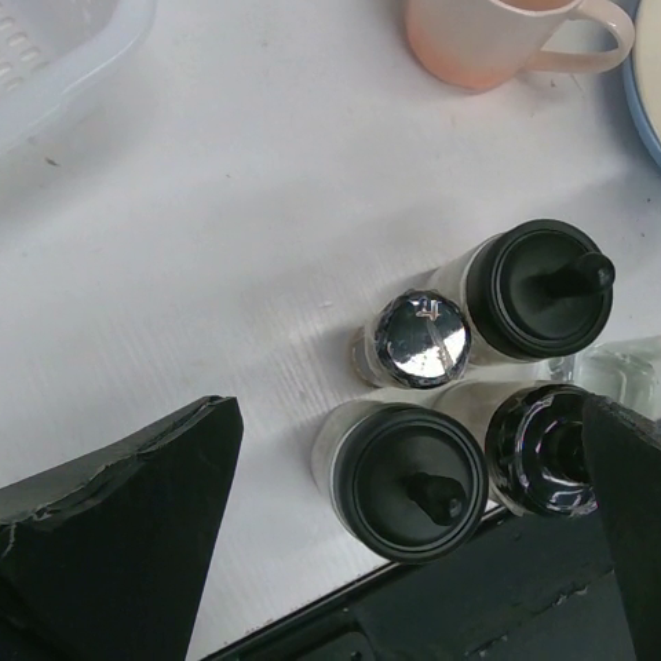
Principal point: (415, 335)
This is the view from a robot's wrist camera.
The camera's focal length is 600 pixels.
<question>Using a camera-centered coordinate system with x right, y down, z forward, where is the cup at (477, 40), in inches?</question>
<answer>(1.4, -6.3, 12.6)</answer>
